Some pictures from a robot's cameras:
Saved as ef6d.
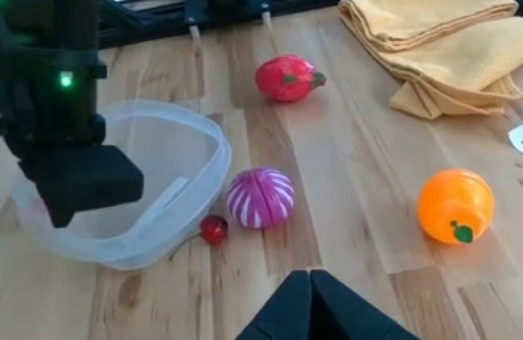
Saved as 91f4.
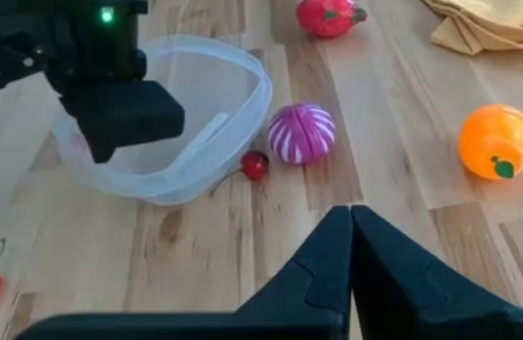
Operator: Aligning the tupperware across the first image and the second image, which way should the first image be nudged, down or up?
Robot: up
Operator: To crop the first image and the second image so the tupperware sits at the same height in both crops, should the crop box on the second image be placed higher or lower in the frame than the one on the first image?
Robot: higher
